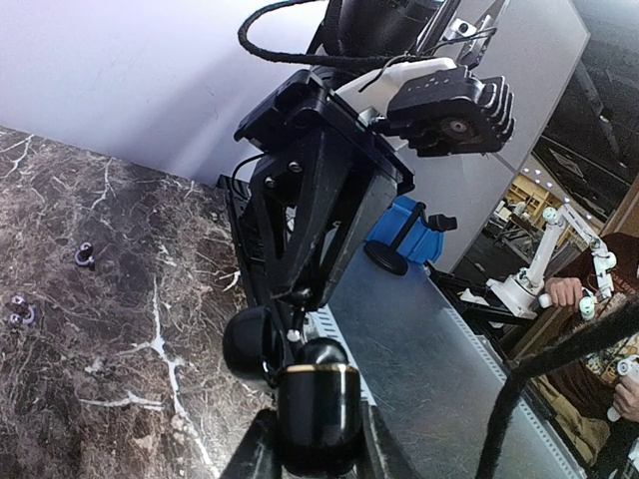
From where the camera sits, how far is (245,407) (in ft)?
0.940

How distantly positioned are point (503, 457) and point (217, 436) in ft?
1.269

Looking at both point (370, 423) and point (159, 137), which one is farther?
point (159, 137)

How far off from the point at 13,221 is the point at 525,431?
80.0 cm

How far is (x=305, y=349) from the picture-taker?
8.7cm

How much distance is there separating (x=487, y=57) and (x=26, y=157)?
1.291 meters

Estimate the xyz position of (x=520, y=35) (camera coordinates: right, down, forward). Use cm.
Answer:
(75.9, -74.5, 92.4)

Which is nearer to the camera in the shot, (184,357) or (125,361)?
(125,361)

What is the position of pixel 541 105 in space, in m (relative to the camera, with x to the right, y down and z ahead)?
(0.970, -0.572, 1.139)

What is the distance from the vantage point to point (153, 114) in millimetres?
608

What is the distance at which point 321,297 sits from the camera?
0.158 metres

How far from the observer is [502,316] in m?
0.796

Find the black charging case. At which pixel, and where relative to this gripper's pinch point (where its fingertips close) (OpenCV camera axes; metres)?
(318,414), offset (-0.001, -0.014, -0.020)

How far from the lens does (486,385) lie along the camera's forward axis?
0.502 m

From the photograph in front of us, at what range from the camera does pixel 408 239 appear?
0.799m

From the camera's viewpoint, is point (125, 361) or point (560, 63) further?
point (560, 63)

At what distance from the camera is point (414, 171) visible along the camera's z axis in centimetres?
109.8

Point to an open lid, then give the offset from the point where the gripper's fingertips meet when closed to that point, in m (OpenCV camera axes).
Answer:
(252, 344), offset (-0.017, -0.029, -0.012)

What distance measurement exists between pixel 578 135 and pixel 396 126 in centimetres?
515.2
